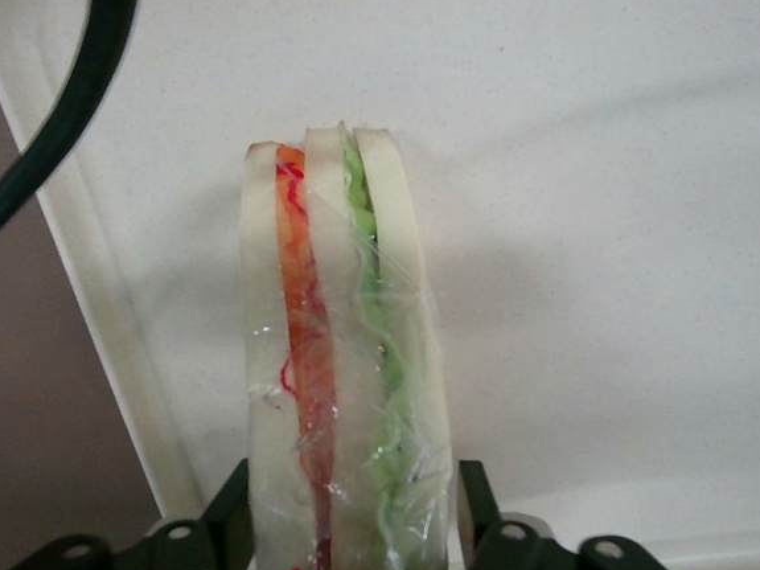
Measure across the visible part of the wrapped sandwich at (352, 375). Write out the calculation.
Actual span ≈ 4.8 cm
Edge pixels: (246, 379), (442, 373)
Apparent span = √((442 − 246)² + (379 − 373)²) = 196 px
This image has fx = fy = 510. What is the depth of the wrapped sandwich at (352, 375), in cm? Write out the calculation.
Distance from the camera = focal length × actual span / apparent span = 510 × 4.8 / 196 = 12.5 cm
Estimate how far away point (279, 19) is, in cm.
15.7
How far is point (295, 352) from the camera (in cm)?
12.5
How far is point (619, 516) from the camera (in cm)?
20.1
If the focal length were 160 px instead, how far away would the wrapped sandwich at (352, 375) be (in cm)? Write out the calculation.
Distance from the camera = focal length × actual span / apparent span = 160 × 4.8 / 196 = 3.9 cm
